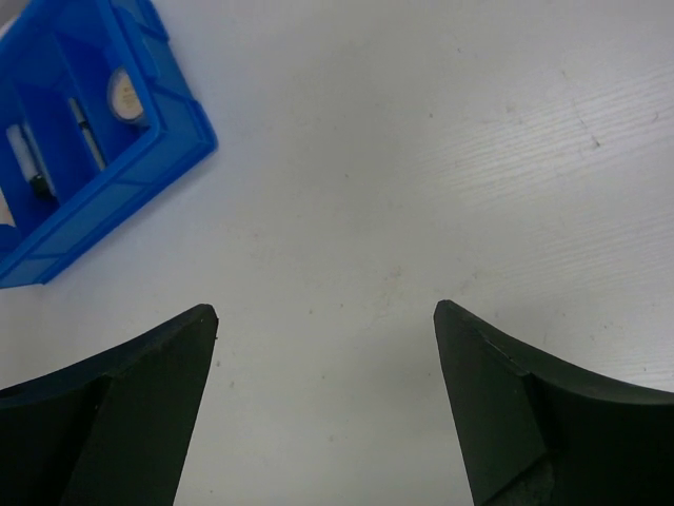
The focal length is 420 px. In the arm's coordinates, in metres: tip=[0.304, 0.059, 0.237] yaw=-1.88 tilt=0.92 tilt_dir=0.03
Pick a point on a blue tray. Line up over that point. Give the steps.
Blue tray: at (61, 52)
Where the gripper would land: (436, 272)
Gap right in the picture ≈ -0.358 m
Gap up in the picture ≈ 0.220 m
Picture right, in the arm's axes = (cos(yaw), sin(yaw)) = (cos(-1.88), sin(-1.88)) = (-0.304, -0.953)
Picture up, in the arm's axes = (-sin(yaw), cos(yaw)) = (0.953, -0.304)
Move = gap right × picture right + gap up × picture up = -0.358 × (-0.304, -0.953) + 0.220 × (0.953, -0.304) = (0.318, 0.274) m
Target = tip + move = (0.304, 0.059) + (0.318, 0.274) = (0.622, 0.333) m
Distance to move = √(0.318² + 0.274²) = 0.420 m
Lined up before the move (within 0.02 m)? 0.420 ≥ 0.02, so no
